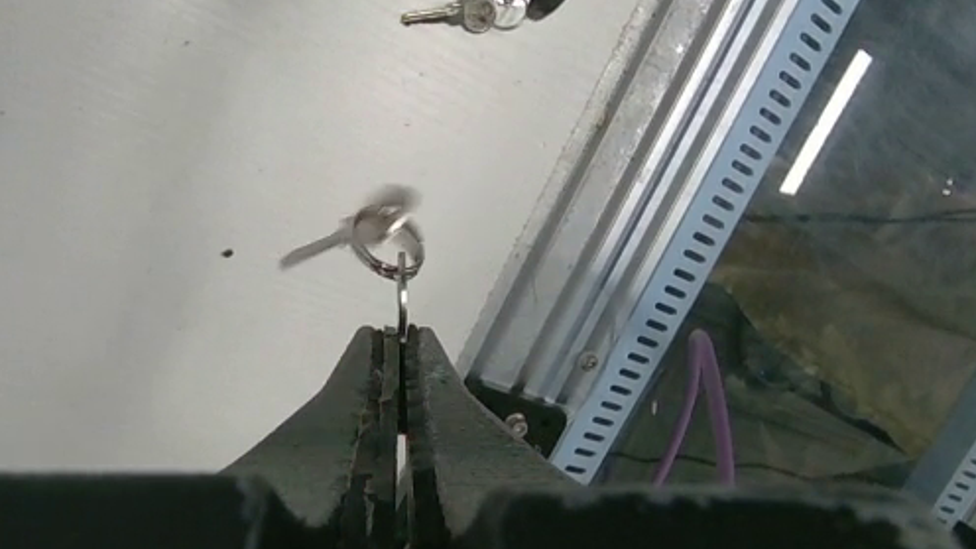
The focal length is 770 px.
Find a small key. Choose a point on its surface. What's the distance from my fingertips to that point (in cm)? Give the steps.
Where the fingertips would meet: pixel (402, 345), depth ~ 14.9 cm
Small key: pixel (477, 6), depth ~ 34.4 cm
Forward = object depth - fingertip depth = 34.4 - 14.9 = 19.5 cm
Right of the fingertips ~ 3.3 cm
Down from the fingertips ~ -12.7 cm
Straight-line distance = sqrt(forward**2 + right**2 + down**2) = sqrt(19.5**2 + 3.3**2 + (-12.7)**2) = 23.5 cm
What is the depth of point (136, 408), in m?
0.354
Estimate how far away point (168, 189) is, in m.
0.327
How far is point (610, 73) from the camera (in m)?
0.382
